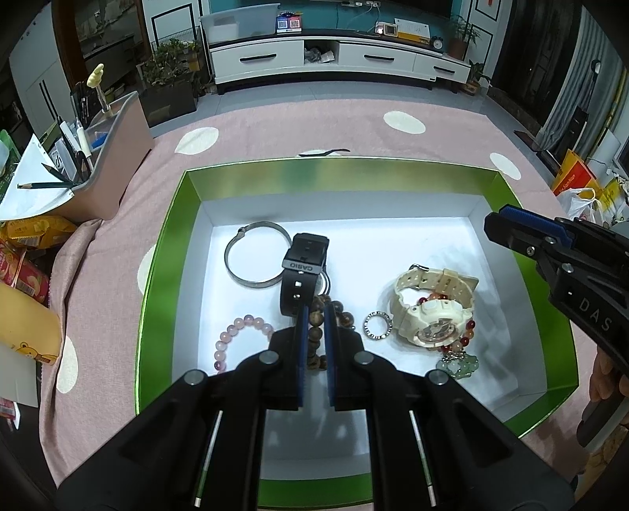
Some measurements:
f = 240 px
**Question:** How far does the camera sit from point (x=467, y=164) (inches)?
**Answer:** 11.4 in, roughly.

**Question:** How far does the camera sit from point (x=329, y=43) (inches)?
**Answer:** 48.2 in, roughly.

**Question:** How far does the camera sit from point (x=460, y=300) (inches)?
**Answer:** 6.5 in, roughly.

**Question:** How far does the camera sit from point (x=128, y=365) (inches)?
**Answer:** 5.7 in, roughly.

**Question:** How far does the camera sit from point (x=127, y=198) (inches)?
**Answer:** 9.6 in, roughly.

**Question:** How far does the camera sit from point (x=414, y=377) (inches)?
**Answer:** 2.8 in, roughly.

